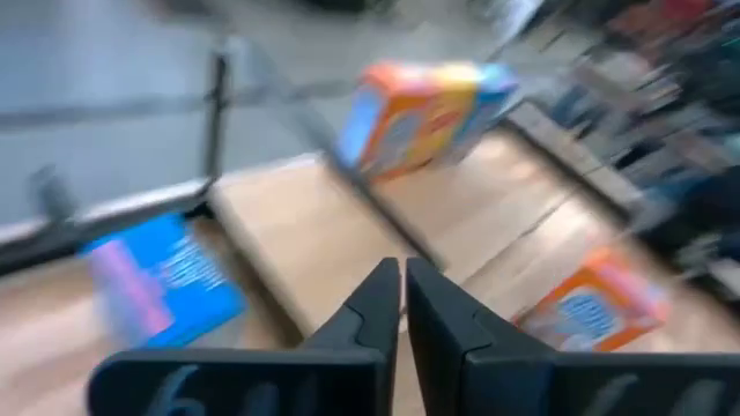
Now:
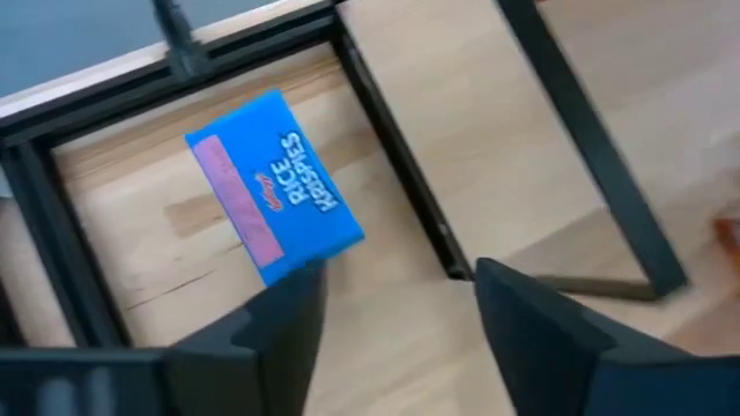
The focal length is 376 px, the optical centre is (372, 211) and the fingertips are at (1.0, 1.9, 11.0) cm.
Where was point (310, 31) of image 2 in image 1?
[182, 211]
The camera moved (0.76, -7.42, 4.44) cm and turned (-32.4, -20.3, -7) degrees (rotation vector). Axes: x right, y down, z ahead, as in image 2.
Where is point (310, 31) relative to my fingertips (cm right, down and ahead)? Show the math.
In image 1: (182, 211)
Lens distortion: small
With the camera's turn undone = (182, 211) rotated by (32.4, 20.3, 7) degrees = (328, -34)
Shift in y = -34 - 31 = -65 px
Pixels from centre = -34 - 211 = -245 px
Depth = (focal length * move down - pixels from centre * move ahead) / shift = (376 * (-7.42) - (-245) * 4.44) / (-65) = (-2789.92 - (-1087.8)) / (-65) = -1702.12 / (-65) = 26.2 cm
Right of the camera ≈ -4.4 cm
Down from the camera ≈ -12.7 cm
Offset = (right, down, depth) - fingertips = (-4.4, -12.7, 26.2) - (1.0, 1.9, 11.0) = (-5.4, -14.6, 15.2) cm
Would closing now pinch that exact spot? no
